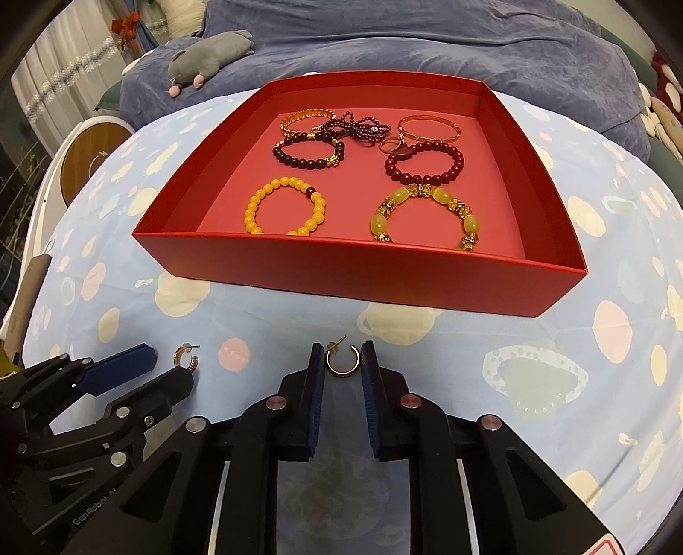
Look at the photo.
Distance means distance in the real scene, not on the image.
dist the spot at pixel (x=170, y=267) to the spot at pixel (x=421, y=421): 16.9 centimeters.
the spot at pixel (x=424, y=234) camera distance: 15.4 centimeters.
red box (x, y): (x=358, y=278)
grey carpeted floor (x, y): Can't see any grey carpeted floor.
